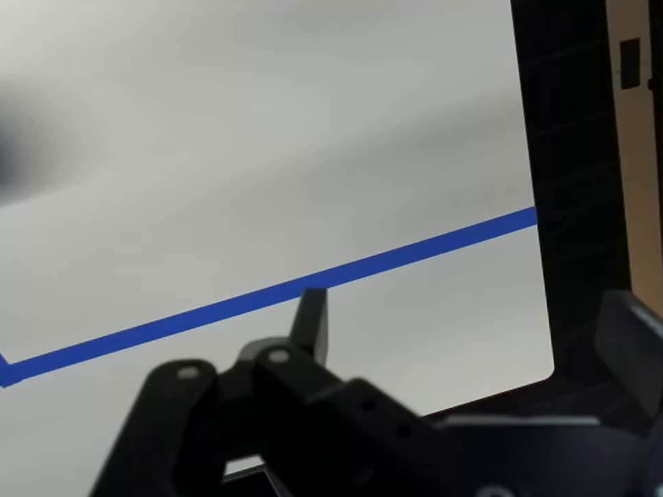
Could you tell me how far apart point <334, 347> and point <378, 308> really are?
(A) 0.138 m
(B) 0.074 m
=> B
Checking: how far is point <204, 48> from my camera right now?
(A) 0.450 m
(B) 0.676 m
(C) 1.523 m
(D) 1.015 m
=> A
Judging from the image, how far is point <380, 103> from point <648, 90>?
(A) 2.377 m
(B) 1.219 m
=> B
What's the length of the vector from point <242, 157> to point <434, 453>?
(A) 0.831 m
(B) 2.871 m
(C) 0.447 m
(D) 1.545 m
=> C
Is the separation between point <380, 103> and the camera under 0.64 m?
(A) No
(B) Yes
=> B
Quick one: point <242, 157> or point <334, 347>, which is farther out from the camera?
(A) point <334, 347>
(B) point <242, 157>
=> A
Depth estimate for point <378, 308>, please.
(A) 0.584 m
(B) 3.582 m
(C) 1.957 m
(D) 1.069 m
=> A
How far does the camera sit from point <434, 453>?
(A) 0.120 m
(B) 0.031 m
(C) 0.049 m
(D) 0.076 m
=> D
